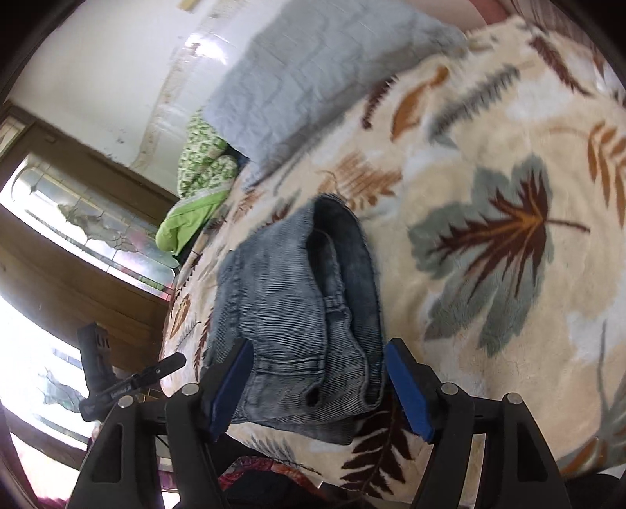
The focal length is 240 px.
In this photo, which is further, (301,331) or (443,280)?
(301,331)

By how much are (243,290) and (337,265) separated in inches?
3.85

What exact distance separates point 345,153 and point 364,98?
0.17 meters

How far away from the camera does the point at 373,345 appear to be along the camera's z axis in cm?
16.6

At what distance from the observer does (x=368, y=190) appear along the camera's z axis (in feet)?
0.88

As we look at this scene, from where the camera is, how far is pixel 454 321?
0.444ft

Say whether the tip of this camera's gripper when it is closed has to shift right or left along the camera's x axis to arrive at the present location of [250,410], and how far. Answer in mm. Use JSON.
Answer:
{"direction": "left", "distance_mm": 54}

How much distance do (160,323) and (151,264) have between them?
0.31 metres

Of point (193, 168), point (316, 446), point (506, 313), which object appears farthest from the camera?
point (193, 168)

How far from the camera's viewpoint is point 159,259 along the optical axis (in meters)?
1.11

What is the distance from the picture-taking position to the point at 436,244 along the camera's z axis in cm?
15.8

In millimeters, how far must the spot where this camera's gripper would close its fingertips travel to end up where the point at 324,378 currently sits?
44

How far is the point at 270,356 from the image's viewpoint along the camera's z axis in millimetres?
187

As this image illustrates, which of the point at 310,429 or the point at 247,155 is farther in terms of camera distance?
the point at 247,155

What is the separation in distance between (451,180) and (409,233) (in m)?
0.06

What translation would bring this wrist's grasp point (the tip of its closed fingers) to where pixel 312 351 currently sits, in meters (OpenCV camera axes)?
(-0.004, 0.018, 0.038)

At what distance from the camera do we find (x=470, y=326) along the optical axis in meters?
0.12

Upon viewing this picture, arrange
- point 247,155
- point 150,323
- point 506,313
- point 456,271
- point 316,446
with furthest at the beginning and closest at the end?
1. point 150,323
2. point 247,155
3. point 316,446
4. point 456,271
5. point 506,313

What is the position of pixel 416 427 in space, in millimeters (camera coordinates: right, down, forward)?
(35, 53, 67)

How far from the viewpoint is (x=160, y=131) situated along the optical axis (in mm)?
893

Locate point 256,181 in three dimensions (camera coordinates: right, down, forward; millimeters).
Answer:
(-159, -247, 589)

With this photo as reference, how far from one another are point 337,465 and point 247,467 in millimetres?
280

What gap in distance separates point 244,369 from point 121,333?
1.23 m

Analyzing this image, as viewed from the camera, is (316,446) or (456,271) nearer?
(456,271)

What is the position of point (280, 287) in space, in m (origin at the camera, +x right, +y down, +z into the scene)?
(-0.028, 0.009, 0.182)

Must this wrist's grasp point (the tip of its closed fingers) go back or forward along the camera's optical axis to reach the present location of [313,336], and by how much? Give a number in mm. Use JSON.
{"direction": "forward", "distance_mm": 42}

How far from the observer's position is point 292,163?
0.49m
